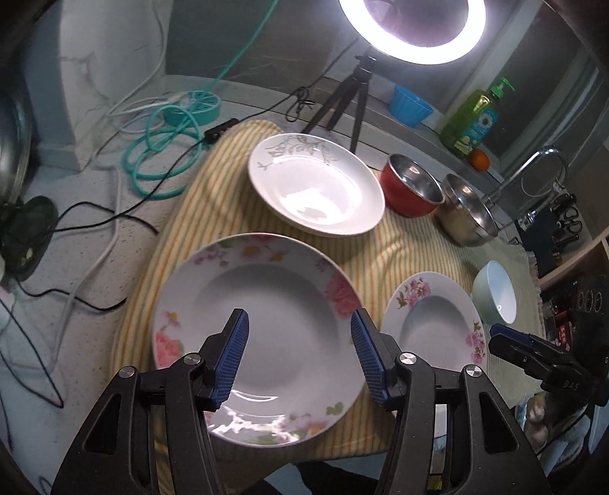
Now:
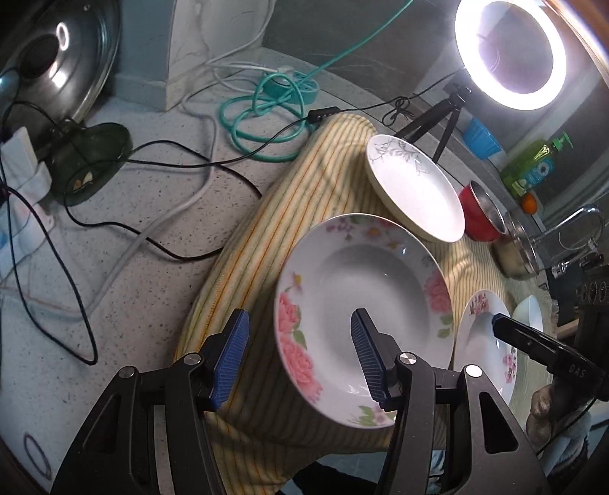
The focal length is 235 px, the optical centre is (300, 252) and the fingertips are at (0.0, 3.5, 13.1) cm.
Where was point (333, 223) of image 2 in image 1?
[202, 254]
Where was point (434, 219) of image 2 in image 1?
[344, 211]
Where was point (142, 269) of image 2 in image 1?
[79, 325]
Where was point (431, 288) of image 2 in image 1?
[333, 293]
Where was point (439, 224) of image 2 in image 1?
[349, 215]
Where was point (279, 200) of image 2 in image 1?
[165, 239]
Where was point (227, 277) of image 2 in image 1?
[128, 322]
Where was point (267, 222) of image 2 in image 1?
[155, 264]
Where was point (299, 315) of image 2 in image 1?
[181, 348]
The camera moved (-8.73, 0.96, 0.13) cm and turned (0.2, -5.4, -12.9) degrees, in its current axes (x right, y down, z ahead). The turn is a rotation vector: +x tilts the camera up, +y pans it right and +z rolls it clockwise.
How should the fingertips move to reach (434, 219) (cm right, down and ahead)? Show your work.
Match in image 1: (344, 211)
Lens distortion: too large to triangulate
Depth ≈ 28.8 cm
Right of the camera ≈ 18.9 cm
Down from the camera ≈ -4.7 cm
Offset = (right, down, depth) - fingertips = (18.9, -4.7, 28.8) - (0.0, 3.5, 13.1) = (18.9, -8.2, 15.7) cm
Would the fingertips close on that exact spot? no
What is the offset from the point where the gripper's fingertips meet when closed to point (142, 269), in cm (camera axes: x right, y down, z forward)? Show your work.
Match in image 1: (79, 325)
Lens distortion: too large to triangulate
Depth ≈ 17.3 cm
Right of the camera ≈ -13.9 cm
Down from the camera ≈ 1.5 cm
Offset = (right, down, depth) - fingertips = (-13.9, 1.5, 17.3) - (0.0, 3.5, 13.1) = (-13.9, -2.0, 4.2) cm
Would the fingertips close on that exact spot? no
